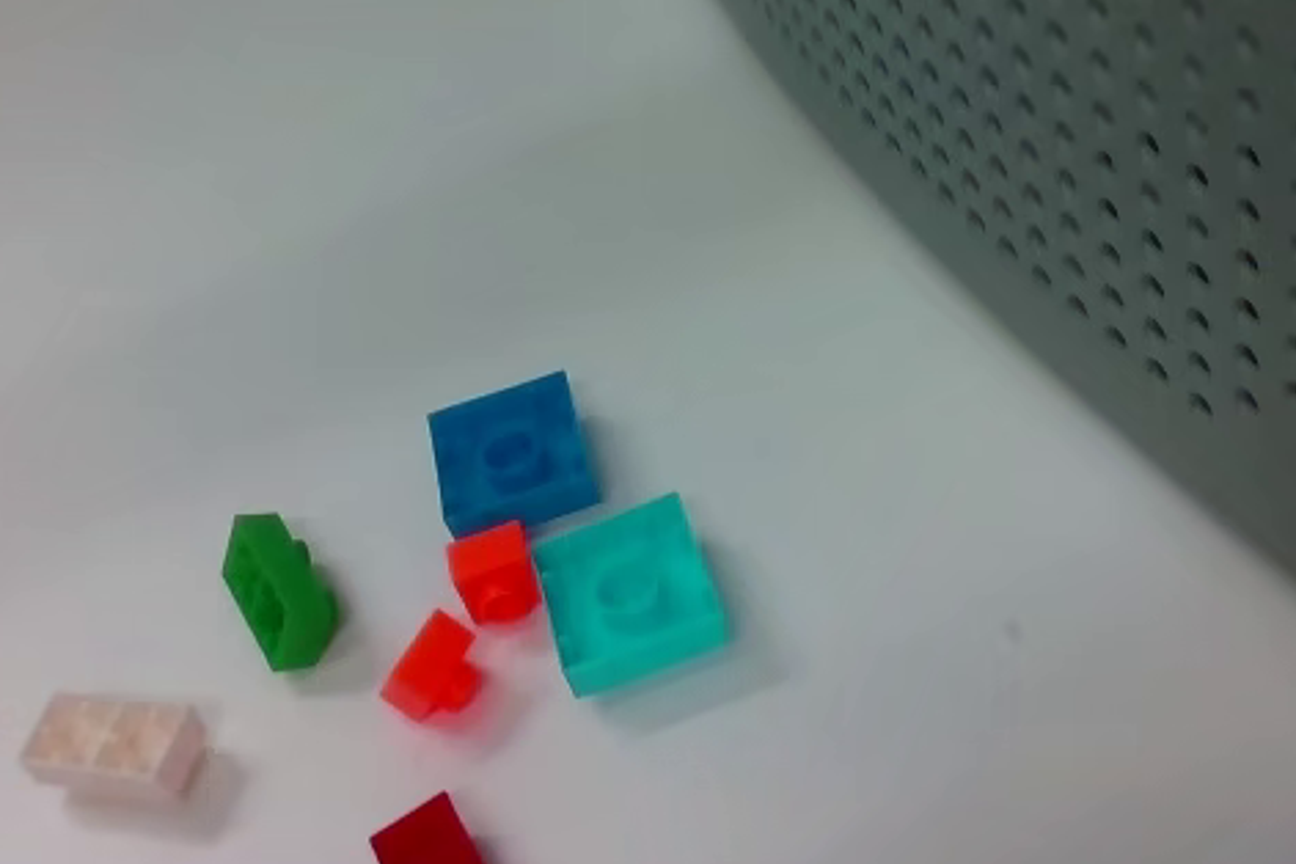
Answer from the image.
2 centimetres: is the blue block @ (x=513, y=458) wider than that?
Yes

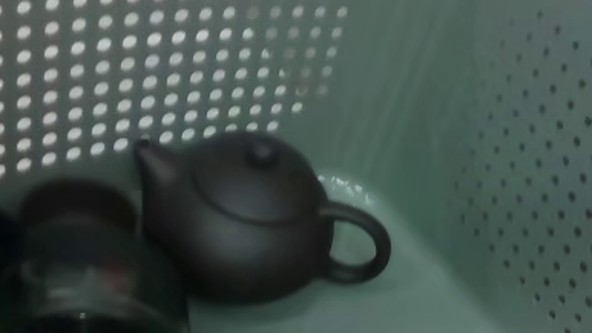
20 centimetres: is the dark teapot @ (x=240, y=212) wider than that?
No

